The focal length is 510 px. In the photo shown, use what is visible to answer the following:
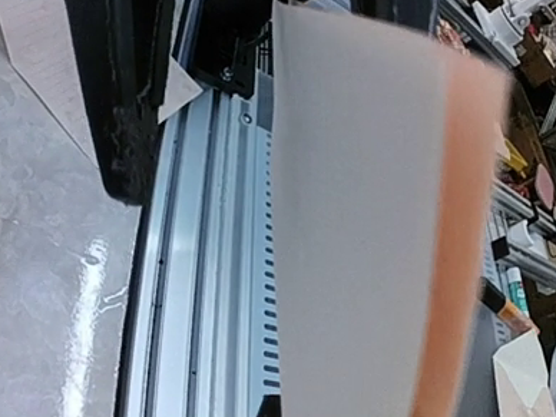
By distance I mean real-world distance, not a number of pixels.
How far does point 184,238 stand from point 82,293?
9.2 centimetres

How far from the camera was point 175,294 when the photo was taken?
340 mm

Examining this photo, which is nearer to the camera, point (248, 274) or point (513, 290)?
point (248, 274)

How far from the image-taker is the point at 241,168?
0.431m

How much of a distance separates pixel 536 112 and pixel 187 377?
372.6 centimetres

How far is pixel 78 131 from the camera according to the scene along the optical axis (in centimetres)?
34.1

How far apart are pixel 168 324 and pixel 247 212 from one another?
0.407 feet

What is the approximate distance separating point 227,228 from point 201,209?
0.025m

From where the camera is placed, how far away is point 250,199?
422 mm

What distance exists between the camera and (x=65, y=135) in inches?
13.14

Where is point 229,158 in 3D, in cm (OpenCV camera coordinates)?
(-4.1, -4.2, 42.9)

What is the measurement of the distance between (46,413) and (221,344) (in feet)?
0.434

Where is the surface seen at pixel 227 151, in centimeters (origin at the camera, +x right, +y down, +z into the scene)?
(-4.3, -4.9, 42.9)

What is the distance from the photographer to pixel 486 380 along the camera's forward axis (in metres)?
0.539

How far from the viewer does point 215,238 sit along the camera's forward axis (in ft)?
1.254

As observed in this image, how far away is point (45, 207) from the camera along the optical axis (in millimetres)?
302

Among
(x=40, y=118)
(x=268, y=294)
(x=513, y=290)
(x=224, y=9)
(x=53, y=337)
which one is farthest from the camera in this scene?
(x=513, y=290)

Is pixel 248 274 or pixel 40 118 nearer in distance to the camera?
pixel 40 118

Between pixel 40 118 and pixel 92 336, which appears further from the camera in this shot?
pixel 40 118

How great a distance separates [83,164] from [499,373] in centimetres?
52.0

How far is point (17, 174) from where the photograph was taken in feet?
0.980

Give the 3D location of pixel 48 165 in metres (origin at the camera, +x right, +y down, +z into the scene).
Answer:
(-0.154, -0.027, 0.315)

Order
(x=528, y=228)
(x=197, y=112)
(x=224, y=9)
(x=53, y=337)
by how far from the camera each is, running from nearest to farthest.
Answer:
(x=53, y=337) → (x=197, y=112) → (x=224, y=9) → (x=528, y=228)
